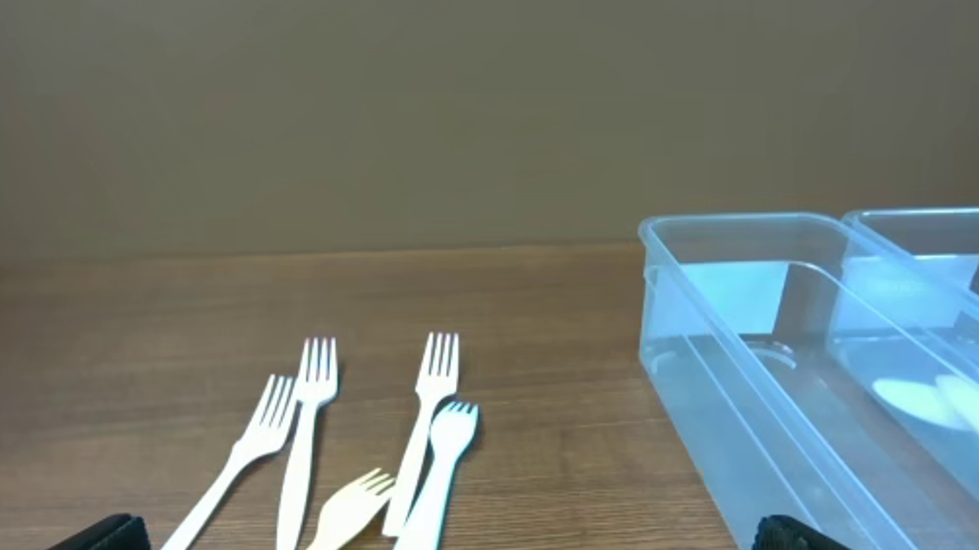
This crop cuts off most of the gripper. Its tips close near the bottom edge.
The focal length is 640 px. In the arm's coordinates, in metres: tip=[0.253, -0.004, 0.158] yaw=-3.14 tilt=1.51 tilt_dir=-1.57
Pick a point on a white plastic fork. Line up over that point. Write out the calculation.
White plastic fork: at (262, 443)
Going straight down, the gripper lands: below the picture
Offset right in the picture ≈ -0.119 m
Offset up in the picture ≈ 0.224 m
Picture right, in the arm's axes = (cos(yaw), sin(yaw)) = (cos(-3.14), sin(-3.14)) = (-1.000, -0.002)
Picture up, in the arm's axes = (-sin(yaw), cos(yaw)) = (0.002, -1.000)
Move = offset right · picture right + offset up · picture up = -0.119 · (-1.000, -0.002) + 0.224 · (0.002, -1.000) = (0.119, -0.224) m
Target = tip + move = (0.253, -0.004) + (0.119, -0.224) = (0.372, -0.228) m
Distance to move = √(0.119² + (-0.224)²) = 0.254 m
Lined up already (within 0.02 m)? 0.254 ≥ 0.02, so no
